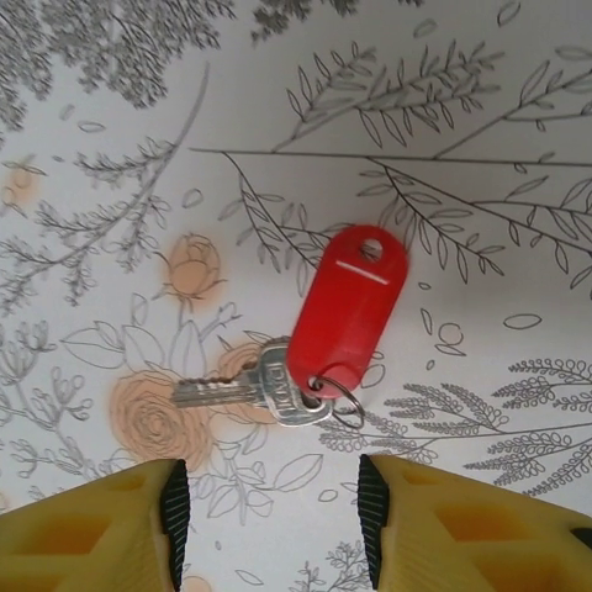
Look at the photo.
Input: Taking the red tag as the fixed target, in which direction, right or left, must the silver key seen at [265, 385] travel within the frame?
a: right b: left
Output: a: right
Input: Direction in the image for moving the red tag to the silver key? Select up or down.
a: down b: up
Output: a: down
Input: Is the red tag narrower than 4 centimeters or not?
a: Yes b: No
Output: a: Yes
